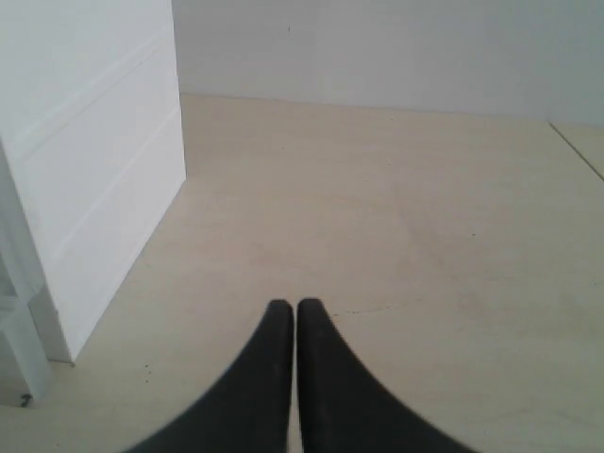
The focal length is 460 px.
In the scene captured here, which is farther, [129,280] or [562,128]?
[562,128]

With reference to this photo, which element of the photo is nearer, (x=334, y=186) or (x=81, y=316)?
(x=81, y=316)

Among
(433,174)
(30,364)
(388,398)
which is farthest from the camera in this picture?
(433,174)

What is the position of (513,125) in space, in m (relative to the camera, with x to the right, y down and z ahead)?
(0.253, -0.096, 0.558)

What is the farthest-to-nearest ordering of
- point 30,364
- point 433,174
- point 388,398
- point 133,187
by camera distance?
point 433,174 > point 133,187 > point 30,364 > point 388,398

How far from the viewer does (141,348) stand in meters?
0.263

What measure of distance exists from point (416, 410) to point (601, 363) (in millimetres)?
121

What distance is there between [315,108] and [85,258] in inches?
14.64

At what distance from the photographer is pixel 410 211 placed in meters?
0.391

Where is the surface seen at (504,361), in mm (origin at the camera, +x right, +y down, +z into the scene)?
(115, 88, 265)

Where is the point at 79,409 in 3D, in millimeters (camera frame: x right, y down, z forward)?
(-109, 100, 232)

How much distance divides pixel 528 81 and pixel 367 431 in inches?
22.74

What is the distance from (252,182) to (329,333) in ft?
1.093

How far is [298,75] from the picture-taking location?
571 mm

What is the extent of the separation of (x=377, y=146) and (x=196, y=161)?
18.9 cm

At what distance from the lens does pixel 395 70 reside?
0.556 m

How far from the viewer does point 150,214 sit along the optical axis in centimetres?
35.0

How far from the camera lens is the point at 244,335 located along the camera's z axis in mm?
274

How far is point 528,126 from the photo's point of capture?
0.558 meters

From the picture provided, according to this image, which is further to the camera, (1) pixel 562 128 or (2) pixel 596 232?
(1) pixel 562 128

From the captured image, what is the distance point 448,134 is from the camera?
0.527 metres

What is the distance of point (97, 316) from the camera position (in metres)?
0.279

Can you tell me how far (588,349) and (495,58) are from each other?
36.8 cm
